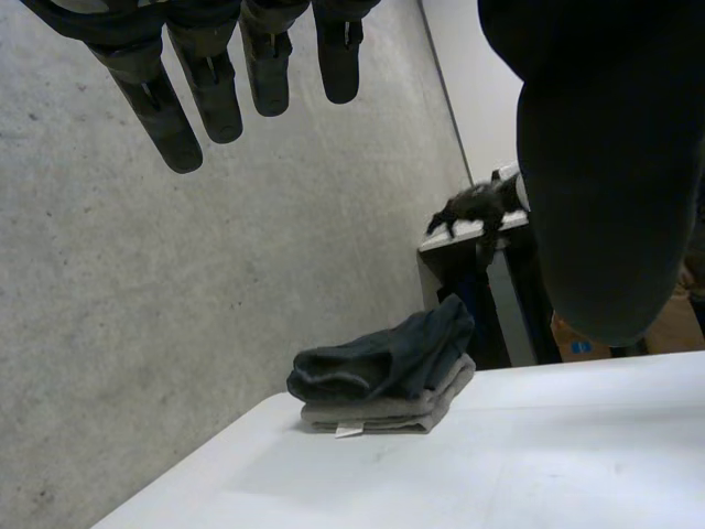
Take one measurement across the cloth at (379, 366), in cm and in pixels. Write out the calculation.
Real size ≈ 27.8 cm
Opposite edges: (298, 397), (470, 333)
Size in pixels = sqrt((470 - 298)^2 + (397 - 333)^2) = 184 px
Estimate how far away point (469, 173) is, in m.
2.502
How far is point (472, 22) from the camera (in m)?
2.354
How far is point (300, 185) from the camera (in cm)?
118.3
